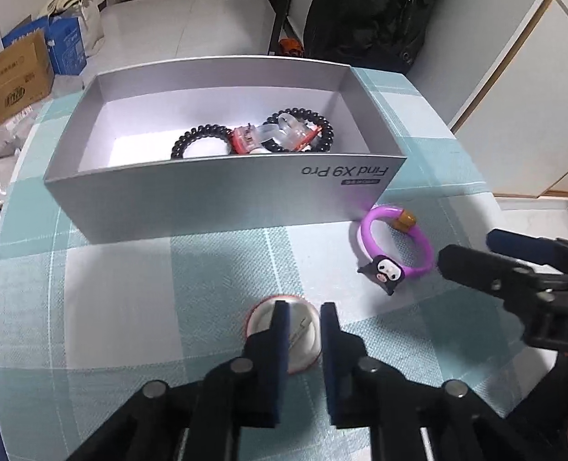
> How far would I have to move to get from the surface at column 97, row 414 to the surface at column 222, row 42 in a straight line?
around 140.3 cm
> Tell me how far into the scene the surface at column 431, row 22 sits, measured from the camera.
around 35.8 cm
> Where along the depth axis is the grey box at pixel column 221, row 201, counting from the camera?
around 13.8 cm
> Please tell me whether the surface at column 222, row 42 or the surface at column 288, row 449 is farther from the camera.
the surface at column 222, row 42
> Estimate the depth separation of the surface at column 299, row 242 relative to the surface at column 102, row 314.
around 4.2 cm
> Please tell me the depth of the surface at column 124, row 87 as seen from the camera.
around 15.3 cm
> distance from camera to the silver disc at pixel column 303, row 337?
around 13.1 cm
